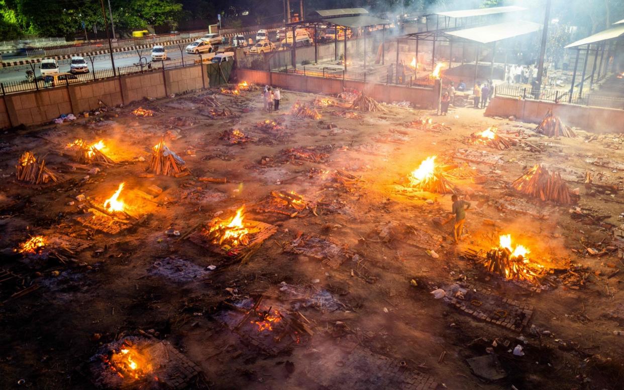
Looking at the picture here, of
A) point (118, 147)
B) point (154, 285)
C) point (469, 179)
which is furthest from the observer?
point (118, 147)

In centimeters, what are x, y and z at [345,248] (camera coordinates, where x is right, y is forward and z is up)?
(91, 1175, -142)

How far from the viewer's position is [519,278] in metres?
10.5

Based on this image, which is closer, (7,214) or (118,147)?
(7,214)

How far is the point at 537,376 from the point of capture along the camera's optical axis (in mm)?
7715

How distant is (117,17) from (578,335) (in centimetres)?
5961

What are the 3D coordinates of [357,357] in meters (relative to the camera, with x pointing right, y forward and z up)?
(0.84, 8.05, -2.99)

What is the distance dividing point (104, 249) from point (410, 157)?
40.5 feet

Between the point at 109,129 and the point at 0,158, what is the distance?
209 inches

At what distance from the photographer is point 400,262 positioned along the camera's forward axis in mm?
11328

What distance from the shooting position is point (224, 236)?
1233cm

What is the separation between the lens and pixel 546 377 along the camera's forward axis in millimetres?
7691

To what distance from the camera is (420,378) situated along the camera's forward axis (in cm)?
759

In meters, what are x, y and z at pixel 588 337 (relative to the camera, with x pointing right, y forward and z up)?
(5.44, 8.62, -2.82)

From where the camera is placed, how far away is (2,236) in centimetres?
1273

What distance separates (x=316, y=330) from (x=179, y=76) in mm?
26676

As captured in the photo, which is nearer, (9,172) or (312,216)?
(312,216)

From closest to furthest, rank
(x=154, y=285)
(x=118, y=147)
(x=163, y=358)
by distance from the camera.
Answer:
1. (x=163, y=358)
2. (x=154, y=285)
3. (x=118, y=147)

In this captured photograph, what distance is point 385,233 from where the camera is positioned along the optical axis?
40.6 ft

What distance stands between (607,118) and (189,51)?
122 feet

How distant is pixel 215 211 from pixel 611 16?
157 ft

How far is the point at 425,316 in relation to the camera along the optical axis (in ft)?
30.6

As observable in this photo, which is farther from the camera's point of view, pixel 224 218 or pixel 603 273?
pixel 224 218
